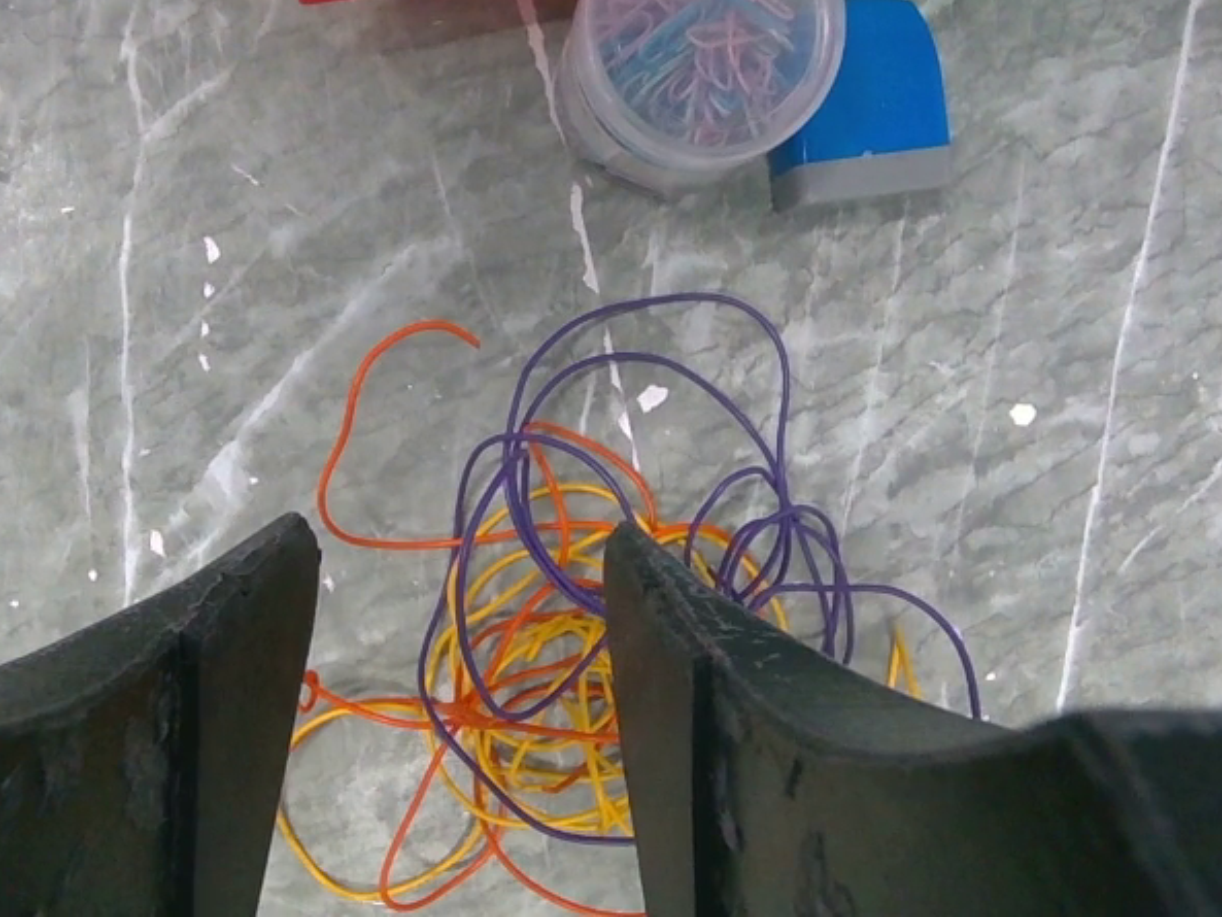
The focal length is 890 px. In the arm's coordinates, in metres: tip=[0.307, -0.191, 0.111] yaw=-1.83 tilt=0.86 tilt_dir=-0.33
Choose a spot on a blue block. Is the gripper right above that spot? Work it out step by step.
Blue block: at (870, 149)
Where the gripper would land: (443, 477)
Error right in the image ≈ 0.110 m
Error up in the image ≈ 0.089 m
Image right, in the arm's axes = (cos(yaw), sin(yaw)) = (cos(-1.83), sin(-1.83)) = (-0.256, -0.967)
Image up, in the arm's axes = (-sin(yaw), cos(yaw)) = (0.967, -0.256)
Move = error right · image right + error up · image up = 0.110 · (-0.256, -0.967) + 0.089 · (0.967, -0.256) = (0.058, -0.129) m
Goal = tip + move = (0.307, -0.191) + (0.058, -0.129) = (0.365, -0.320) m
Length of the move = √(0.058² + (-0.129)²) = 0.141 m
Lined up (within 0.02 m)? 0.141 ≥ 0.02, so no
